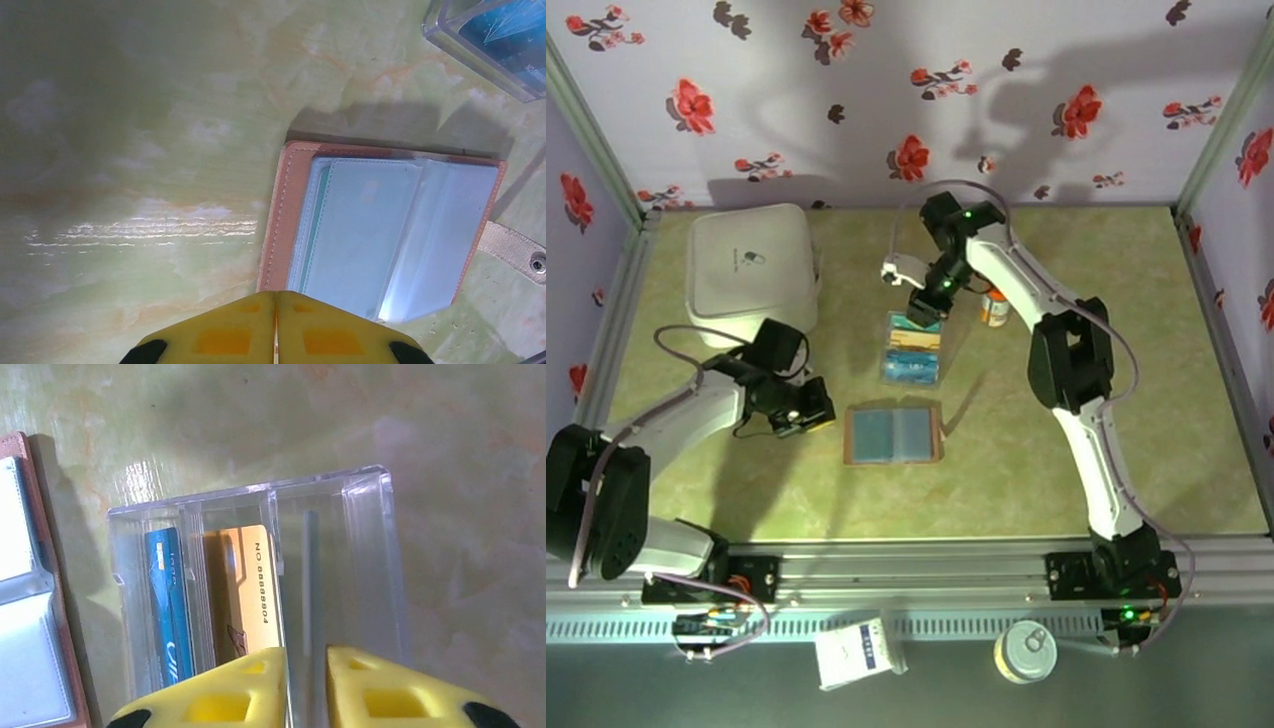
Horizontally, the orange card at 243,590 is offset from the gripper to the left.
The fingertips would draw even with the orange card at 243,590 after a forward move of 3.8 centimeters.
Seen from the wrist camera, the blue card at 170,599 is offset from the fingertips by 5.0 centimeters to the left.
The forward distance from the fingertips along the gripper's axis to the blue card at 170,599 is 5.0 centimeters.
